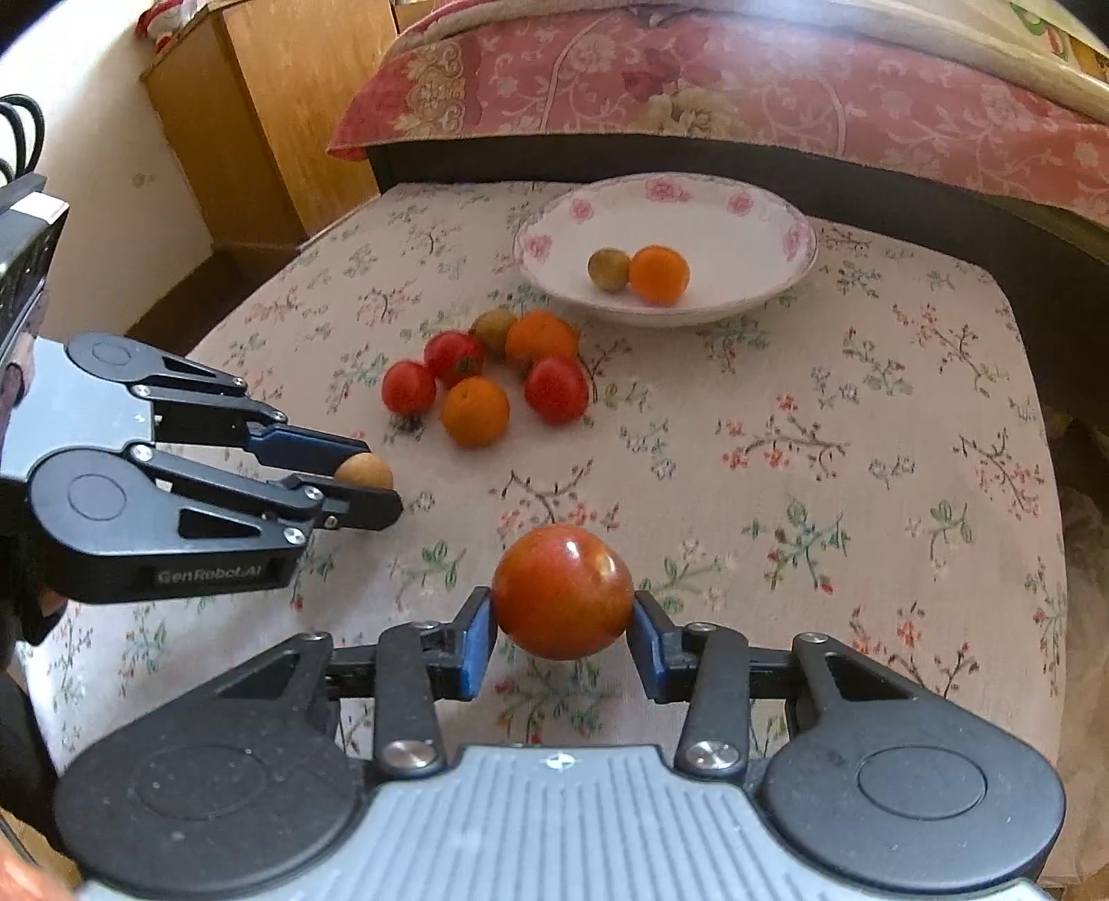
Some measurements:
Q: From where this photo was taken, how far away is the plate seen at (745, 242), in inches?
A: About 11.5 inches
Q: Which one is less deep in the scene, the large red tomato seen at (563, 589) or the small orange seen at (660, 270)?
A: The large red tomato
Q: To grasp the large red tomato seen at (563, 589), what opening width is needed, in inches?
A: About 1.4 inches
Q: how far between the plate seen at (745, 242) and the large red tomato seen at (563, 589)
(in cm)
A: About 27.4 centimetres
